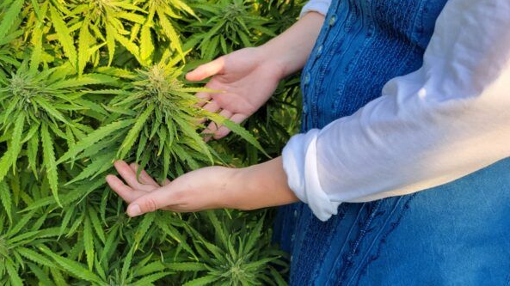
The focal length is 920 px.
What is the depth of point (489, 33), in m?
0.99
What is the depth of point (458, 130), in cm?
104.1
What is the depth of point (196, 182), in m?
1.33
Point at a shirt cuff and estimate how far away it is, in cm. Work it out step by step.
Pixel: (307, 174)
Endpoints: (294, 136), (322, 220)
Size in the image = √((322 − 294)² + (220 − 136)²) = 89 px
Physical size ≈ 11.5 cm
Depth = focal length × physical size ÷ size in the image = 920 × 11.5 ÷ 89 = 118.9 cm
